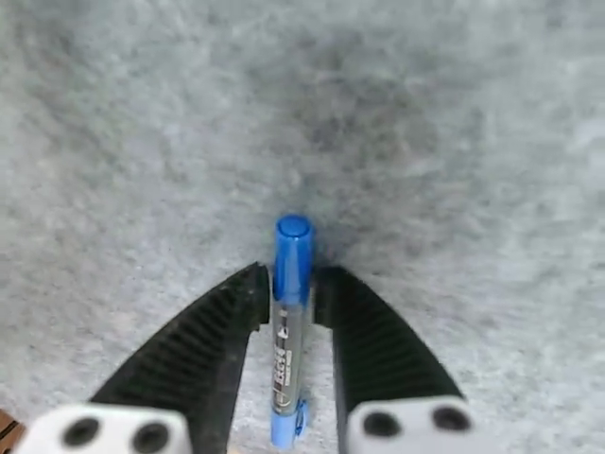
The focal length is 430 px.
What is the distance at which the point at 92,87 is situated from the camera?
0.091 meters

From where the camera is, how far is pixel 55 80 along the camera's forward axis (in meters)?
0.092

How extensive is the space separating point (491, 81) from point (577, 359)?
3.46 inches

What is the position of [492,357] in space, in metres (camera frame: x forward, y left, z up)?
(0.126, -0.057, -0.040)

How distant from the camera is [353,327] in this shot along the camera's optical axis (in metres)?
0.102

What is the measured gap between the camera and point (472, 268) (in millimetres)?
104

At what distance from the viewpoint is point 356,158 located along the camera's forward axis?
90 millimetres

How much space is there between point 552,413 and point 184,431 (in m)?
0.124

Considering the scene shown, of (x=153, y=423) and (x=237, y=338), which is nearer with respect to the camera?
(x=153, y=423)

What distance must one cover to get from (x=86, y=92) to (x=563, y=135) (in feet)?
0.311

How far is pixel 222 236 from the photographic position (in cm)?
11.5

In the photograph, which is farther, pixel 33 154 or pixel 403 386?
pixel 33 154

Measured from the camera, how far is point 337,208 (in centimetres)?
10.0

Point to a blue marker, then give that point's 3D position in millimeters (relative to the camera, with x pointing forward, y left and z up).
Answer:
[288,331], at (127, 3, -33)

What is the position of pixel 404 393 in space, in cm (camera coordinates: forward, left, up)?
(8.4, -2.1, -3.3)

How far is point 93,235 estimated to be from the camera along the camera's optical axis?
12.6 cm

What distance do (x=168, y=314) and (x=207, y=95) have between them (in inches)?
3.51

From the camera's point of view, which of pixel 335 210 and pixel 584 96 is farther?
pixel 335 210
